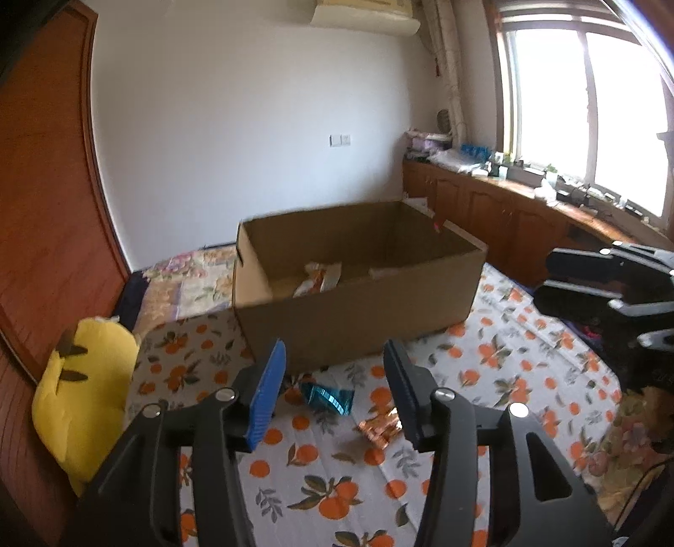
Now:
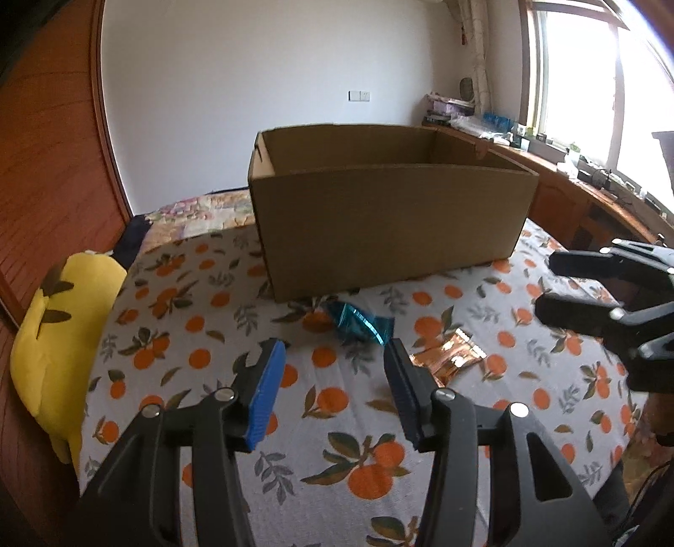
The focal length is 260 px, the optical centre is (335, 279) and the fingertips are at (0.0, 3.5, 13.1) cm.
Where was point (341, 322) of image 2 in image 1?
[310, 400]
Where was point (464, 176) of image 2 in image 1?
[416, 274]
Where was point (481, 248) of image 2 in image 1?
[434, 321]
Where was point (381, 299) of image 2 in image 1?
[345, 374]
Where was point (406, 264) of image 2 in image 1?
[368, 342]
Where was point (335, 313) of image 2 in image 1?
[306, 393]
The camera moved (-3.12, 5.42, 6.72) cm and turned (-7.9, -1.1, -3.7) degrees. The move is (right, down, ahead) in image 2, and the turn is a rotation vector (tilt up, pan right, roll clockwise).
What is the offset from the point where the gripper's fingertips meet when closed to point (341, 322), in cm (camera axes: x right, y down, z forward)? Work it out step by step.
In image 1: (310, 400)
Lens distortion: too large to triangulate
Depth ~ 19.1 cm
Right of the camera = (x - centre x) * depth / focal length = (341 - 335) * 19.1 / 260 = 0.4 cm
Down from the camera = (y - centre y) * depth / focal length = (322 - 279) * 19.1 / 260 = 3.2 cm
Offset = (right, down, depth) - fingertips = (0.4, 3.2, 19.1) - (0.0, 3.5, 13.1) = (0.4, -0.3, 6.0) cm
Would closing now pinch that exact spot? no
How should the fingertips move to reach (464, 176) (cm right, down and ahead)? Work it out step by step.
In image 1: (416, 274)
Lens distortion: too large to triangulate
Depth ~ 18.8 cm
Right of the camera ~ 11.0 cm
Down from the camera ~ -8.7 cm
Offset = (right, down, depth) - fingertips = (11.0, -8.7, 18.8) - (0.0, 3.5, 13.1) = (11.0, -12.2, 5.7) cm
Would closing now pinch that exact spot? no
